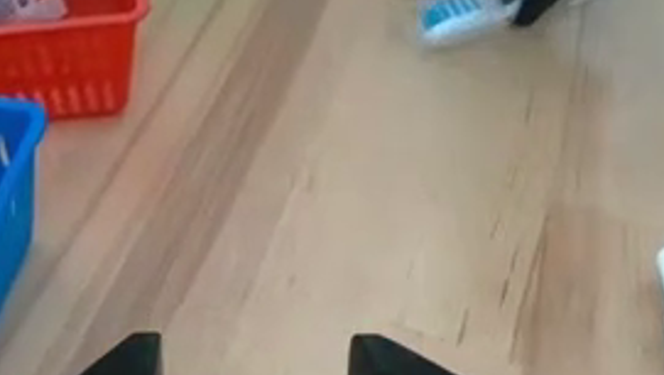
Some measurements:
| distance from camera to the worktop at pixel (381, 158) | 323 mm |
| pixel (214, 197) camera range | 303 mm |
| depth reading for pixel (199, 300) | 272 mm |
